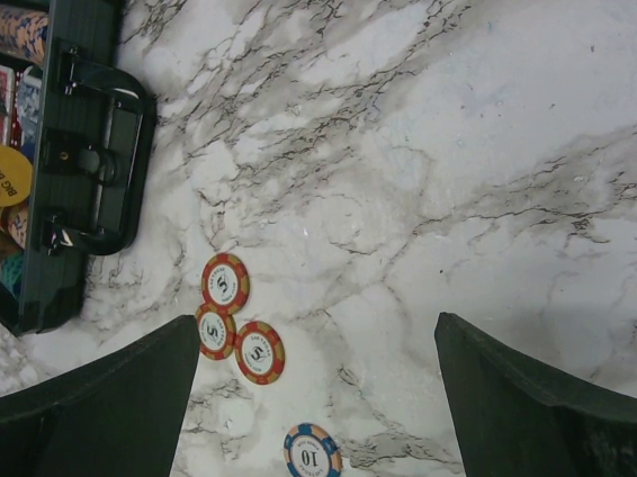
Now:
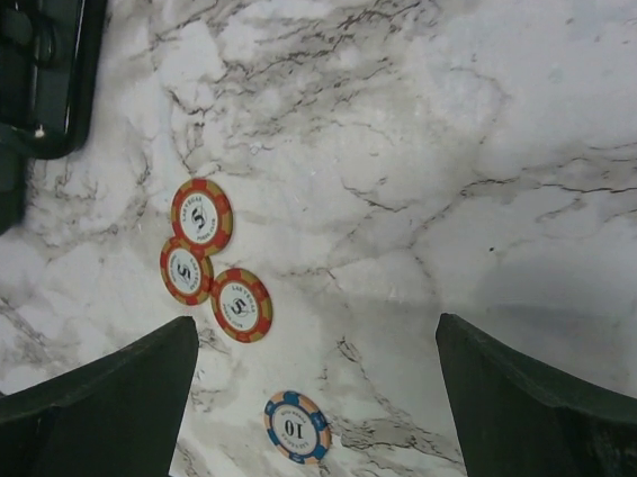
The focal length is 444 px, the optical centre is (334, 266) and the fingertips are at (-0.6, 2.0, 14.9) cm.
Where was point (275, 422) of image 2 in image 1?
[293, 454]
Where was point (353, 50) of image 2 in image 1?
[326, 144]
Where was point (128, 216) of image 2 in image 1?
[167, 293]
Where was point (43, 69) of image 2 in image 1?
[106, 187]
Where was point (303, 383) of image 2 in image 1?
[314, 413]
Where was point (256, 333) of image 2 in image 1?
[272, 374]
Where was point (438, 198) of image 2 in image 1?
[397, 239]
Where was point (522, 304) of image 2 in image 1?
[471, 310]
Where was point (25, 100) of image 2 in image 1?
[89, 213]
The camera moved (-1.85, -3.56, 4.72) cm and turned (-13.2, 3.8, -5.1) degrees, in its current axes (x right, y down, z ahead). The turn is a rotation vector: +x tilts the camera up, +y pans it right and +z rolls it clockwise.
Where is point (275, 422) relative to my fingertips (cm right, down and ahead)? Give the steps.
Same point in image 1: (293, 454)
Lens distortion: small
Without the rotation = (293, 454) rotated by (13.2, -3.8, 5.1) degrees = (255, 338)
Parallax in y = 338 - 422 = -84 px
Pixels from centre = 338 - 266 = 72 px
Depth = (focal length * move down - pixels from centre * move ahead) / parallax = (444 * (-3.56) - 72 * 4.72) / (-84) = (-1580.64 - 339.84) / (-84) = -1920.48 / (-84) = 22.9 cm
Right of the camera = (x - centre x) * depth / focal length = (275 - 334) * 22.9 / 444 = -3.0 cm
Down from the camera = (y - centre y) * depth / focal length = (422 - 266) * 22.9 / 444 = 8.0 cm
From the fingertips = (right, down, depth) - fingertips = (-3.0, 8.0, 22.9) - (-0.6, 2.0, 14.9) = (-2.4, 6.0, 8.0) cm
Between the fingers? no
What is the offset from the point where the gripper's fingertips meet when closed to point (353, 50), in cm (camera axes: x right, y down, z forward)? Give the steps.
Same point in image 1: (326, 144)
Lens distortion: small
Without the rotation = (326, 144) rotated by (13.2, -3.8, 5.1) degrees = (311, 22)
Parallax in x = 311 - 353 = -42 px
Pixels from centre = 311 - 334 = -23 px
Depth = (focal length * move right - pixels from centre * move ahead) / parallax = (444 * (-1.85) - (-23) * 4.72) / (-42) = (-821.4 - (-108.56)) / (-42) = -712.84 / (-42) = 17.0 cm
Right of the camera = (x - centre x) * depth / focal length = (353 - 334) * 17.0 / 444 = 0.7 cm
Down from the camera = (y - centre y) * depth / focal length = (50 - 266) * 17.0 / 444 = -8.3 cm
From the fingertips = (right, down, depth) - fingertips = (0.7, -8.3, 17.0) - (-0.6, 2.0, 14.9) = (1.3, -10.3, 2.1) cm
Between the fingers? no
